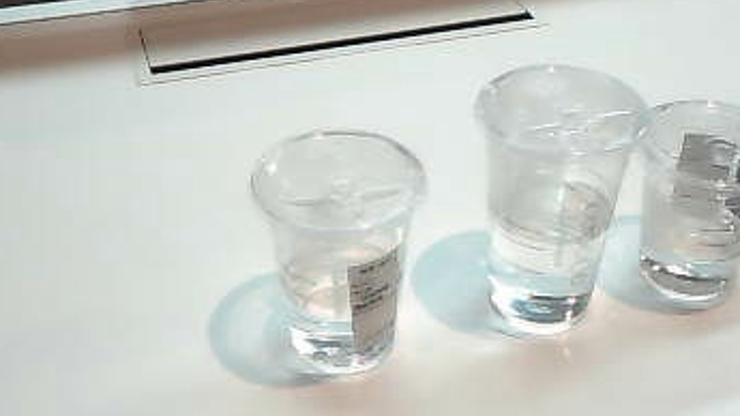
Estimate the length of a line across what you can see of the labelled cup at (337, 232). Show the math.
True size: about 14.3 cm
Edge pixels: (337, 131), (337, 374)
Size in pixels = 374 - 131 = 243 px
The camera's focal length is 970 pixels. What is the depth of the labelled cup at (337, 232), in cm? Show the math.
Distance from the camera = focal length * true size / size in pixels = 970 * 14.3 / 243 = 57.1 cm
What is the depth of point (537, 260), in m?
0.561
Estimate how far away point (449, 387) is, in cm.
56.9
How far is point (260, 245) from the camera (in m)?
0.677
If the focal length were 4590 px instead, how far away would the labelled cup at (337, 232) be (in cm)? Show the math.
Distance from the camera = focal length * true size / size in pixels = 4590 * 14.3 / 243 = 270.1 cm
